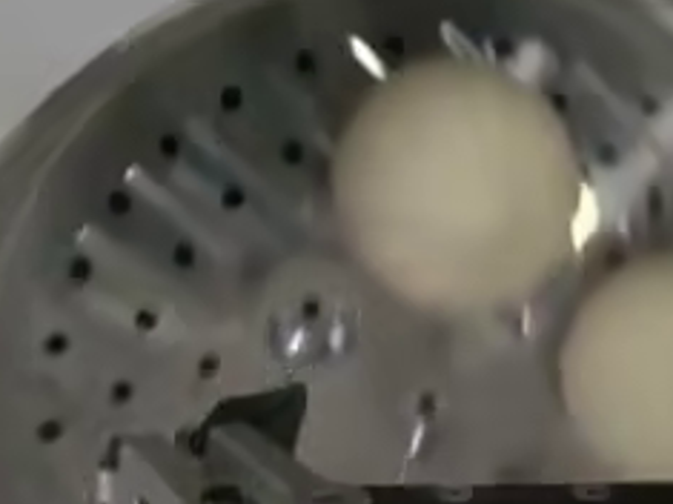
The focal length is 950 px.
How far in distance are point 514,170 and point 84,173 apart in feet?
0.417

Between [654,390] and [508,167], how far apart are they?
0.289 ft

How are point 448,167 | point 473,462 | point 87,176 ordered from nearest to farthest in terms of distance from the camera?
point 448,167 < point 87,176 < point 473,462

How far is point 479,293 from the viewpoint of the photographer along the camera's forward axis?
276 mm

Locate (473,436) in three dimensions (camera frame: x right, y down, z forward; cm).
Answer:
(4.7, 6.2, 32.2)

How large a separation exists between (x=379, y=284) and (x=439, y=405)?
47 millimetres

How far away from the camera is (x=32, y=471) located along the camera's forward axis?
0.312 metres

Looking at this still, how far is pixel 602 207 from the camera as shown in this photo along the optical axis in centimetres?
30.9

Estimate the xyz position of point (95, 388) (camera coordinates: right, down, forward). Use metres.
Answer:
(-0.073, 0.042, 0.309)

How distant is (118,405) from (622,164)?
0.590 ft

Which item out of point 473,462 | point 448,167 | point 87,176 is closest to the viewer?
point 448,167

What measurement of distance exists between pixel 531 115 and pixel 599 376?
9.0 centimetres

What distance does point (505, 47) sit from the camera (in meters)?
0.291

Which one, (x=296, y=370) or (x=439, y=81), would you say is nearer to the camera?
(x=439, y=81)

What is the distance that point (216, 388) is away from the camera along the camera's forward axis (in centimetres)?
31.2

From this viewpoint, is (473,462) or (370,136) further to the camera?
(473,462)

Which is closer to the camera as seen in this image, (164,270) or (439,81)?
(439,81)

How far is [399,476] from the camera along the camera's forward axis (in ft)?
1.055

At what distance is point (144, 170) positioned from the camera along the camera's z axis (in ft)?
0.958

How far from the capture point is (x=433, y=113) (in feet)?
0.866

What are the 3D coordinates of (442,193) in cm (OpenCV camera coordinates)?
(3.0, -1.6, 26.1)

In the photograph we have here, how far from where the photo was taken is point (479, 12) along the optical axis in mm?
286
